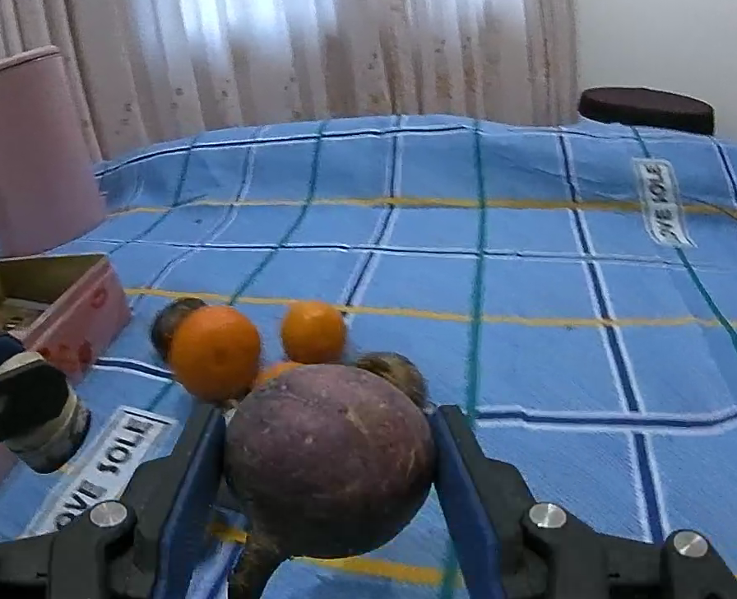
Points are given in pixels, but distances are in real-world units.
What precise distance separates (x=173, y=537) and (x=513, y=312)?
23.9 centimetres

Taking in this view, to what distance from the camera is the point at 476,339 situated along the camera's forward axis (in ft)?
0.862

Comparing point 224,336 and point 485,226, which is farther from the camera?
point 485,226

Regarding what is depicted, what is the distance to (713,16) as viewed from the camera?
1627 mm

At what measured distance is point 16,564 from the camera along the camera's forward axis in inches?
2.30

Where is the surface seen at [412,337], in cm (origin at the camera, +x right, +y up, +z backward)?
(2.4, -2.1, -27.1)

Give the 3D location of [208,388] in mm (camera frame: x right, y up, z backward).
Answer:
(-74, -42, -225)

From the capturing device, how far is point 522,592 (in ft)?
0.212

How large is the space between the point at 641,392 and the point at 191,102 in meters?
1.167

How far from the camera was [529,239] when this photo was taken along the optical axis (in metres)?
0.355

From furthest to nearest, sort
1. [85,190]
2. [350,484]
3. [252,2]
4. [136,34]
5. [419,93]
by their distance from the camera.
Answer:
[419,93], [252,2], [136,34], [85,190], [350,484]

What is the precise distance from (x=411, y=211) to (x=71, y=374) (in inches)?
11.27

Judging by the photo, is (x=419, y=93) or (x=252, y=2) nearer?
(x=252, y=2)

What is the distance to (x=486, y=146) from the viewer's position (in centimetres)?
41.7

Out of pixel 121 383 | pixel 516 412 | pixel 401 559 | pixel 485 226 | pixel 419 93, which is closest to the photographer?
pixel 401 559

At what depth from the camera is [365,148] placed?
0.456 metres

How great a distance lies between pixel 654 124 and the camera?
1.653 m

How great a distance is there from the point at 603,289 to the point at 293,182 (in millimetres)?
301

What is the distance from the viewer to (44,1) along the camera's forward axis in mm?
776

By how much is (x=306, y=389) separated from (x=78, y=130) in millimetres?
520

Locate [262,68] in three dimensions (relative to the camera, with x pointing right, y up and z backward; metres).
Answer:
(-0.277, 0.624, -1.243)

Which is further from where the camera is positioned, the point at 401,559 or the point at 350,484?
the point at 401,559

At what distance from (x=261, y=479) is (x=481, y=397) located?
14.8cm
